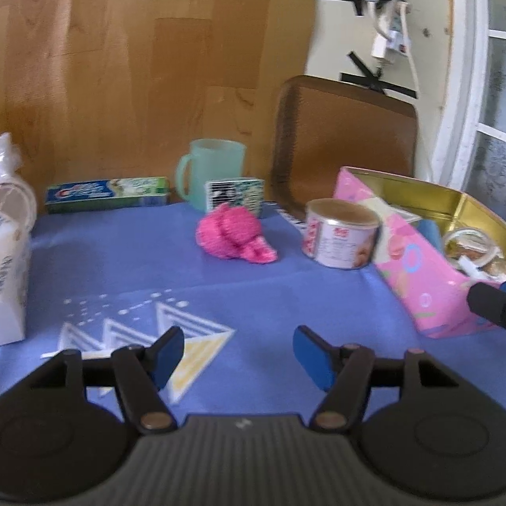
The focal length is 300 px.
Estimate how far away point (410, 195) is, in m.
0.471
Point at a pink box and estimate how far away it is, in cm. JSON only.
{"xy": [432, 291], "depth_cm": 22.2}
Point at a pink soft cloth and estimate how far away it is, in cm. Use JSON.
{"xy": [228, 232], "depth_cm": 28.6}
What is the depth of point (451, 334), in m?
0.224
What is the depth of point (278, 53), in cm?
40.7
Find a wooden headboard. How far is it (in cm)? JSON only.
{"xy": [101, 84], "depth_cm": 36.3}
